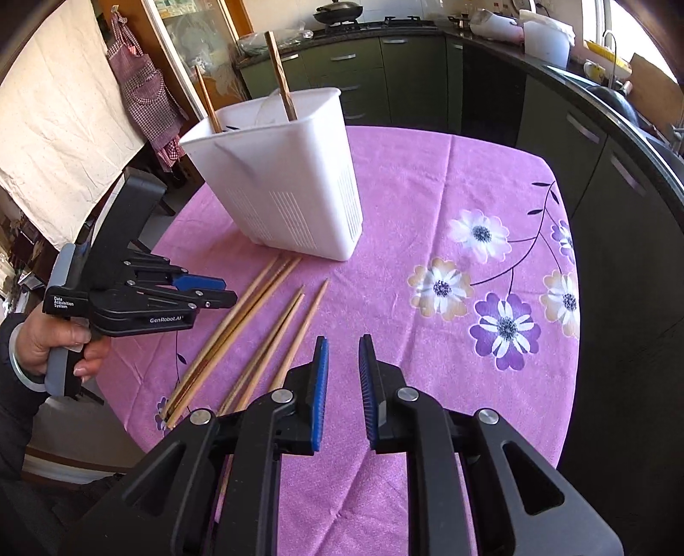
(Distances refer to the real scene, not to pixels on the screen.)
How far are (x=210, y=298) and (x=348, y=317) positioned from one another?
0.414 ft

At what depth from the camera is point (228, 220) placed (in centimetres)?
35.1

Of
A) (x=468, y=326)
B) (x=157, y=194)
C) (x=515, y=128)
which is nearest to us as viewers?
(x=157, y=194)

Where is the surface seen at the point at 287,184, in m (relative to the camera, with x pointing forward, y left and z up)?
(0.186, 0.039, 0.074)

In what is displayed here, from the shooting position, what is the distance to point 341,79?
4.196 feet

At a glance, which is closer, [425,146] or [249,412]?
[249,412]

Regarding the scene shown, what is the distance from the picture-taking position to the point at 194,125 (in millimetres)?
1001

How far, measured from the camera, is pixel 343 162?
190mm

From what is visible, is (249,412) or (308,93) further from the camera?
(308,93)

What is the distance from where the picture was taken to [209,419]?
0.064 m

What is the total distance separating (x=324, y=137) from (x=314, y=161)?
0.017 metres

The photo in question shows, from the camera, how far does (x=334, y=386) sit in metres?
0.208

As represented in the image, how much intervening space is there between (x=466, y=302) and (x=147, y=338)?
378mm

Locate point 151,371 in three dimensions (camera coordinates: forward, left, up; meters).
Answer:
(0.248, 0.229, -0.109)

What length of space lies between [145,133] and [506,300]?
1.475 metres

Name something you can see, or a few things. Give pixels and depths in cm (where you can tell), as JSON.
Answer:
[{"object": "white utensil holder", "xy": [282, 188], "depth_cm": 19.3}, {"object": "sink", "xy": [659, 147]}, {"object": "checked apron", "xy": [141, 86]}]

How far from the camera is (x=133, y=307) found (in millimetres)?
130

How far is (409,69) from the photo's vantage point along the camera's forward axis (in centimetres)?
117.4
